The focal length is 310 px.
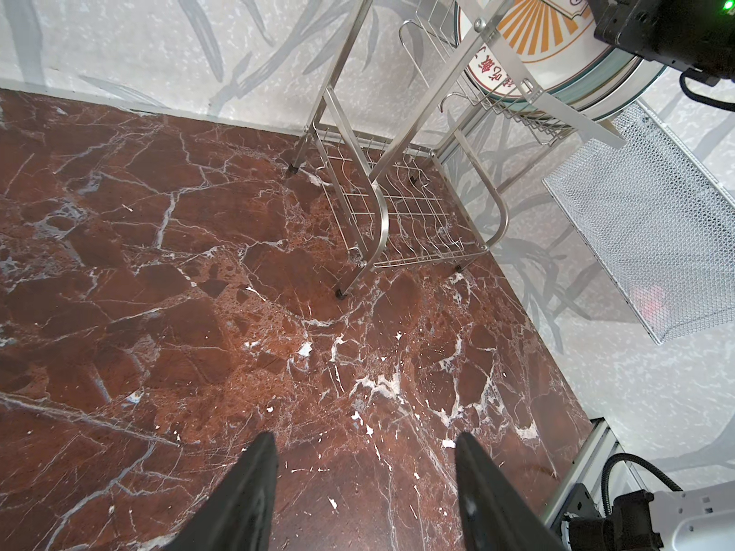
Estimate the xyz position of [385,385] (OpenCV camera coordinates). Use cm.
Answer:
(2.5, 14.4, 43.2)

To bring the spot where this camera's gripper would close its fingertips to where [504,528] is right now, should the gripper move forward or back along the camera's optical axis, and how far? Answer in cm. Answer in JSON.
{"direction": "back", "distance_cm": 3.3}

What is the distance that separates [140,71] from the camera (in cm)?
42.7

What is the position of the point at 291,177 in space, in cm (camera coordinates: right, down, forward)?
(-13.0, -15.5, 52.5)

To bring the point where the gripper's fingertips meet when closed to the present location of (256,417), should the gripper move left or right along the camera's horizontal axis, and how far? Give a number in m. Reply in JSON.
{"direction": "left", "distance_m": 0.119}

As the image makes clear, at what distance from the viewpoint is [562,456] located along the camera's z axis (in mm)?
559

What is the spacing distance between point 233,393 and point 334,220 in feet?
0.989

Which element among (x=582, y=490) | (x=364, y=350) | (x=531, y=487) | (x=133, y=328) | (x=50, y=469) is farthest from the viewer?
(x=582, y=490)

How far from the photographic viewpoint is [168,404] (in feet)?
0.969

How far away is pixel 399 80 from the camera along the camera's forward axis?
63.9 centimetres

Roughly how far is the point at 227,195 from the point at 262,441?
419 mm

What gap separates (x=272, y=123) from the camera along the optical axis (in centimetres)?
56.8

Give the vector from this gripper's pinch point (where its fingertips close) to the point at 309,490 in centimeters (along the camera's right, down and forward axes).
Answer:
(-6.1, 16.0, 22.7)

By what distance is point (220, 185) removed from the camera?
441 millimetres

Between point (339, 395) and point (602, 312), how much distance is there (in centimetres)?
62.3

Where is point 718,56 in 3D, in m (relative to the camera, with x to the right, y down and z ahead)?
(0.222, -0.130, 0.193)

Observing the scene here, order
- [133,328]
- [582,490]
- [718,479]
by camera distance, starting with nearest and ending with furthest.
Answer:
[133,328] < [582,490] < [718,479]

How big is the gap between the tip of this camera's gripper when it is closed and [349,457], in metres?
0.304

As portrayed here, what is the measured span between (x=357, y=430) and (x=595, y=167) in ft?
2.193

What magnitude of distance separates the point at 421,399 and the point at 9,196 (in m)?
0.517

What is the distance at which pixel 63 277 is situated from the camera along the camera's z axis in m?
0.298

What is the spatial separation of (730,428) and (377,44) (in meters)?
0.905

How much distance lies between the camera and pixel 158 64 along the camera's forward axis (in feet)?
1.408

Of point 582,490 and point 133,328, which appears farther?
point 582,490

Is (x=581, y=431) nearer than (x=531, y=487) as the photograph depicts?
No

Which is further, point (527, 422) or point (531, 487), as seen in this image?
point (527, 422)

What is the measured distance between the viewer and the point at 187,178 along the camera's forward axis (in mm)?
419
